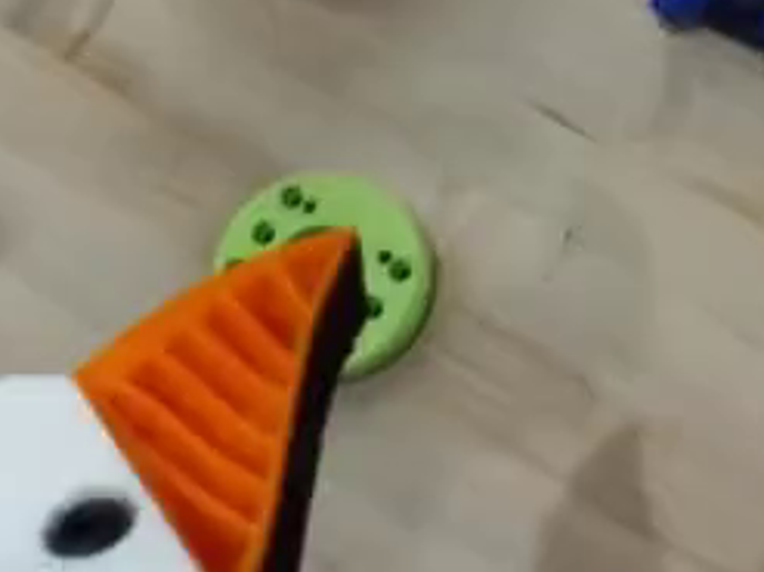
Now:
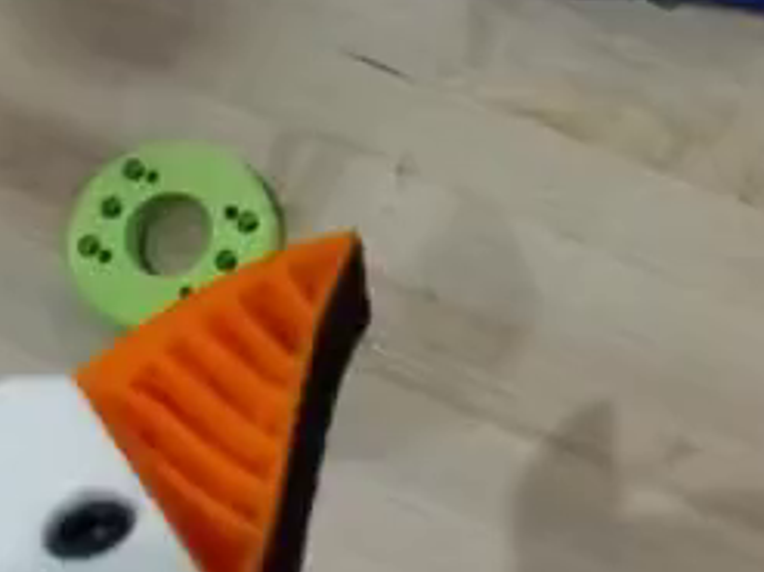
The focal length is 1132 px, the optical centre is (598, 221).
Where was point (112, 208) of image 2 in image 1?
[264, 234]
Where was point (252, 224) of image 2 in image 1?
[404, 272]
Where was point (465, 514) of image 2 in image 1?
out of view
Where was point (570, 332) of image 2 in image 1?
[728, 445]
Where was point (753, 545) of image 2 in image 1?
out of view
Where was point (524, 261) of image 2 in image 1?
[687, 357]
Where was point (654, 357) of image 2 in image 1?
out of view
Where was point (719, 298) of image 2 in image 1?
out of view
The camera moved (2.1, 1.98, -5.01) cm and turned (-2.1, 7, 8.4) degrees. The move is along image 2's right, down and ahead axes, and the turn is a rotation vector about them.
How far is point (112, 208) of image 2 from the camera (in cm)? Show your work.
Match in image 1: (264, 234)
Lens distortion: small
With the camera's turn undone = (264, 234) rotated by (2.1, -7, -8.4) degrees = (111, 254)
Parallax in y = 254 − 208 = 46 px
Pixels from centre = 254 − 221 = 33 px
Depth = (focal length × move down − pixels from centre × move ahead) / parallax = (1132 × 1.98 − 33 × (-5.01)) / 46 = (2241.36 − (-165.33)) / 46 = 2406.69 / 46 = 52.3 cm
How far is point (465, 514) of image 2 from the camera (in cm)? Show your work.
Match in image 1: out of view, so can't triangulate
Estimated depth ≈ 50.2 cm
